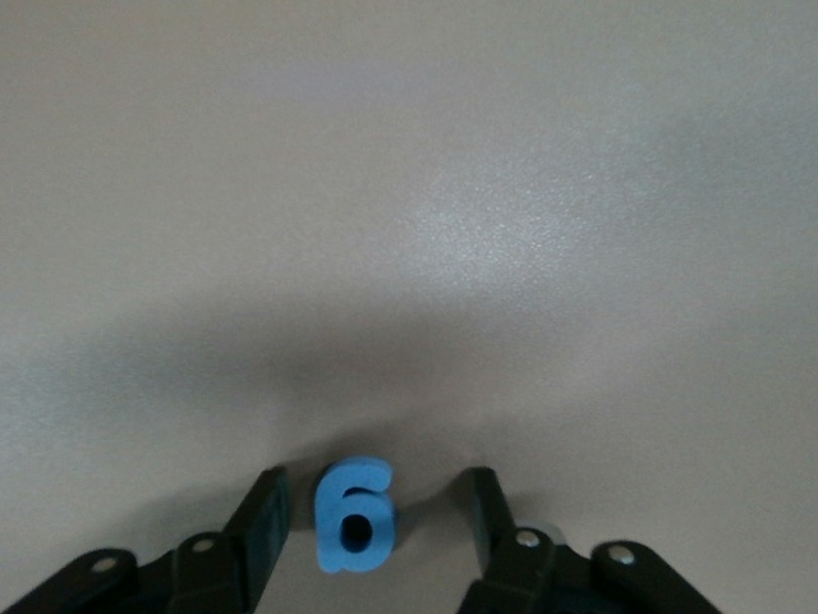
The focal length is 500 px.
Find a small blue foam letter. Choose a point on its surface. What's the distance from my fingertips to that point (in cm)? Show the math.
Where the fingertips would meet: at (379, 489), depth ≈ 16.4 cm
Small blue foam letter: at (353, 504), depth ≈ 14.1 cm
Ahead = object depth − fingertip depth = 14.1 − 16.4 = -2.3 cm
Right of the fingertips ≈ -0.6 cm
Down from the fingertips ≈ -0.4 cm
Straight-line distance = √(ahead² + right² + down²) = √((-2.3)² + (-0.6)² + (-0.4)²) = 2.4 cm
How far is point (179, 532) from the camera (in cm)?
14.9
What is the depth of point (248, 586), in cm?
11.9
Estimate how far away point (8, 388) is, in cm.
14.7
